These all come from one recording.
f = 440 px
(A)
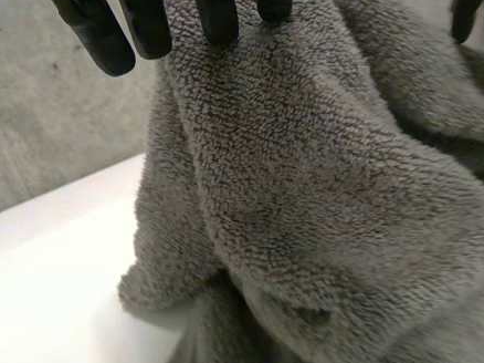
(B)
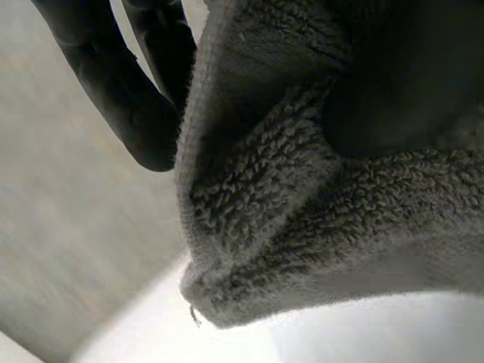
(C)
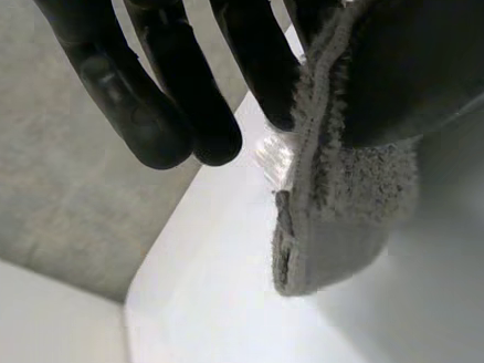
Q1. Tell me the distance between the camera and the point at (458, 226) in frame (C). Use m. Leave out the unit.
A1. 0.217

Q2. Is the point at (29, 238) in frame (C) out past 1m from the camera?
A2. no

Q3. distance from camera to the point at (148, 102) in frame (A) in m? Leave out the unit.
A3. 0.662

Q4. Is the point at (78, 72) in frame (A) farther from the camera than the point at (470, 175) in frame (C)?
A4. yes

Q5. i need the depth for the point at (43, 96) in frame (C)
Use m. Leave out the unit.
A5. 0.559

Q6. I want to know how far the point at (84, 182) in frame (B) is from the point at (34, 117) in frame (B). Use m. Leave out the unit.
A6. 0.098

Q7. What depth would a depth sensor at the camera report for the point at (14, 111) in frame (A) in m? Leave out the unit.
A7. 0.579

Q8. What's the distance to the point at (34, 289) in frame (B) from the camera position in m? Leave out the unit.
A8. 0.599

